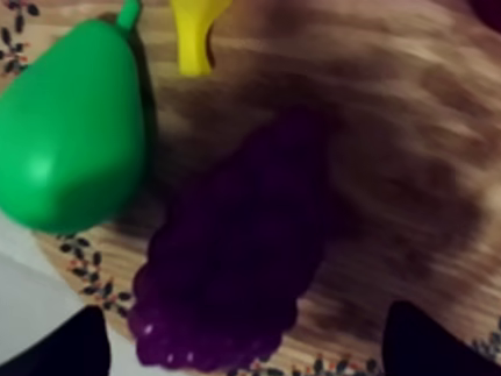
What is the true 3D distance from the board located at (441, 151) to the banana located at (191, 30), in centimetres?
10.2 cm
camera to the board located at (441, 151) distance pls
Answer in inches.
6.3 in
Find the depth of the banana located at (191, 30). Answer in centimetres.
14.9 cm
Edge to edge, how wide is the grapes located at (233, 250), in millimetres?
57 mm
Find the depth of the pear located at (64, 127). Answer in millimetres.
137 mm
